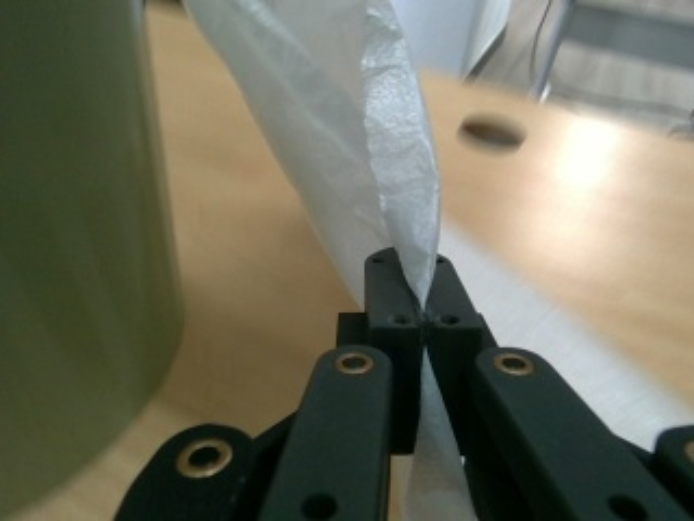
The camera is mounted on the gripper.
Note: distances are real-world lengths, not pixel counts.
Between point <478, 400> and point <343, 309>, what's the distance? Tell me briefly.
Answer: approx 15.2 cm
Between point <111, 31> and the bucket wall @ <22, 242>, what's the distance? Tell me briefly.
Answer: approx 5.3 cm
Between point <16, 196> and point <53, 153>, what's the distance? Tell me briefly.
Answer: approx 1.2 cm
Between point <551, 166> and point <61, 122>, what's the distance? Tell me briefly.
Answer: approx 30.1 cm
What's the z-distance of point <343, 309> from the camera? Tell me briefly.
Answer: About 22.1 cm.
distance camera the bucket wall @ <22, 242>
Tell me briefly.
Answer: The bucket wall @ <22, 242> sits about 10.9 cm away.
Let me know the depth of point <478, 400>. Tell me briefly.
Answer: Depth: 7.0 cm.
